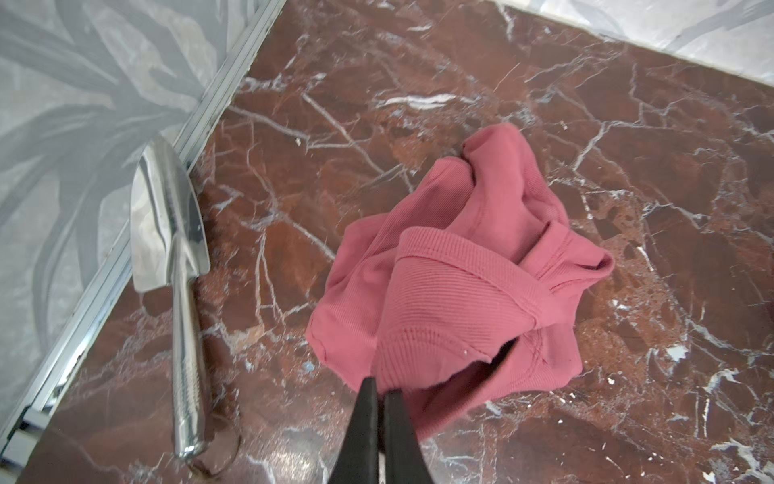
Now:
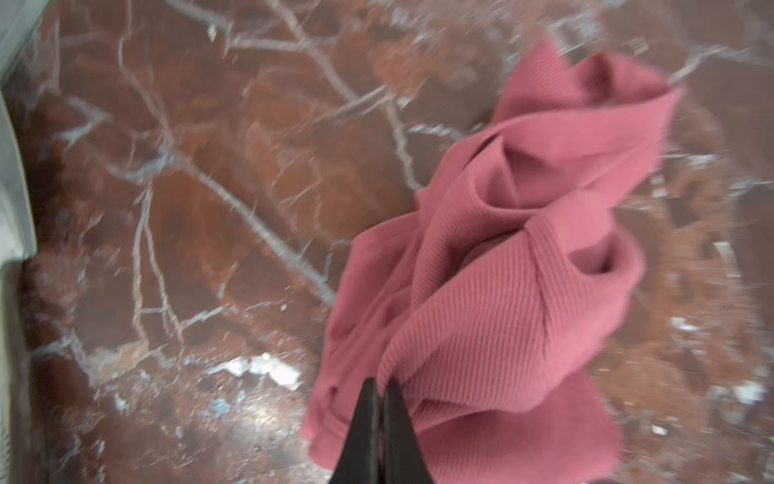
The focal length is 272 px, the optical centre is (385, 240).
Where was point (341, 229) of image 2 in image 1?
hidden
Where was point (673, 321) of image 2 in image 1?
[611, 302]
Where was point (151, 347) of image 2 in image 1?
[266, 329]
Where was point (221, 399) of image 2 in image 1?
[309, 362]
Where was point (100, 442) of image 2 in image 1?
[237, 389]
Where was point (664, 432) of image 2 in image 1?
[615, 382]
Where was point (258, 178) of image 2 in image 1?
[327, 223]
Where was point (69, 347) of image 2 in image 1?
[219, 330]
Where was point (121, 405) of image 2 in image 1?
[249, 366]
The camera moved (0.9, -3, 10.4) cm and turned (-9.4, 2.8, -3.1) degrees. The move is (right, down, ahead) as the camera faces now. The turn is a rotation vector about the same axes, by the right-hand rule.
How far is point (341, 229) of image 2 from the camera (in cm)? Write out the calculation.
Same point in image 1: hidden, so can't triangulate
Depth ≈ 18.1 cm
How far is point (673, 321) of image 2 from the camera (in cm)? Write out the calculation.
Same point in image 1: (611, 302)
Lens distortion: small
With the camera's turn undone = (611, 302) rotated by (9.4, -2.8, 3.1) degrees = (582, 266)
Parallax in x = 582 - 673 = -91 px
Pixels from centre = 582 - 385 = 197 px
Depth = (focal length × move right - pixels from centre × move ahead) / parallax = (272 × 0.9 - 197 × 10.4) / (-91) = (244.8 - 2048.8) / (-91) = -1804 / (-91) = 19.8 cm
